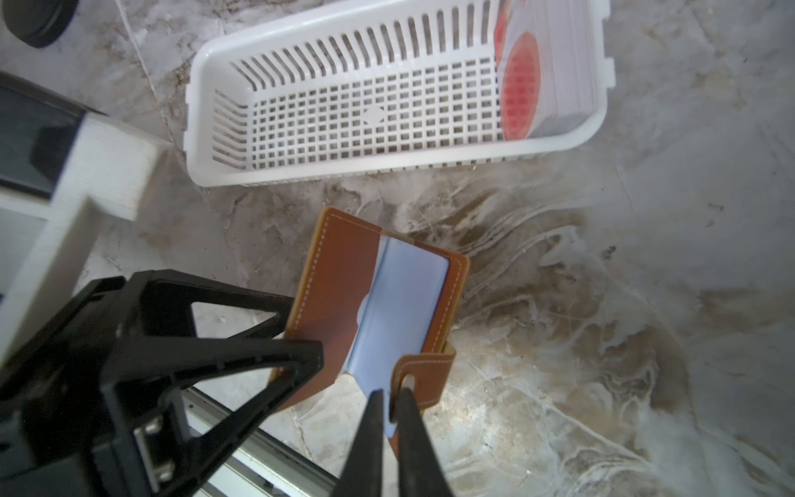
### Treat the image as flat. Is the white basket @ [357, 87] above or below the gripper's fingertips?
above

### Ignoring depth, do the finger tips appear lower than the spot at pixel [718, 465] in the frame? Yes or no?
no

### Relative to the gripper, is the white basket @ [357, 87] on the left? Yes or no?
yes

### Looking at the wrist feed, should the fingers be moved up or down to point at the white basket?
up

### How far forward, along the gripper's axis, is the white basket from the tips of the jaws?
approx. 0.19m

